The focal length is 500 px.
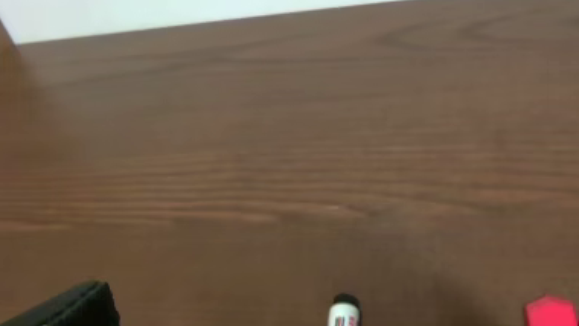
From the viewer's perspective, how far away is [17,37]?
2.322ft

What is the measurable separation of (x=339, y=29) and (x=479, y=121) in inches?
8.93

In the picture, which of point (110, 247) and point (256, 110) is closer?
point (110, 247)

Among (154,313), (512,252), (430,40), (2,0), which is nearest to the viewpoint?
(512,252)

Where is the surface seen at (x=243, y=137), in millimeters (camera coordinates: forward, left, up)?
(426, 38, 22)

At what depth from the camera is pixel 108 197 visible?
40.4 centimetres

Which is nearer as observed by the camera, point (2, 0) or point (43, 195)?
point (43, 195)

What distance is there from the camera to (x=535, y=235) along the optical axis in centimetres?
28.4

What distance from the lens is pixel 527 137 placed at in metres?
0.347

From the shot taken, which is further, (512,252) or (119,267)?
(119,267)

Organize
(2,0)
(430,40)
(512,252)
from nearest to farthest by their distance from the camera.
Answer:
(512,252) → (430,40) → (2,0)

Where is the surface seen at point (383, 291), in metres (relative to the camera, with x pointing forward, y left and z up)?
(0.281, -0.054, -0.073)

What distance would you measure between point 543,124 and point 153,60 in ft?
1.395

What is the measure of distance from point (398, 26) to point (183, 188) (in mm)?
289

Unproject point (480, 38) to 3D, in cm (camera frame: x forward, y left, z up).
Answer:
(46.5, -18.9, 12.2)

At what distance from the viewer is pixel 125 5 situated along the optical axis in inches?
25.29

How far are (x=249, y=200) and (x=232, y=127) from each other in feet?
0.323

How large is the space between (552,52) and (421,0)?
185 mm

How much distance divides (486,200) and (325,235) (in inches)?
4.24

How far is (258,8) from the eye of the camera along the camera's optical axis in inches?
24.01

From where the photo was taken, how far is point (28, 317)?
83mm

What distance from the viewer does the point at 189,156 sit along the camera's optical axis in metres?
0.423

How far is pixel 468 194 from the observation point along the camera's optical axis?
320 mm
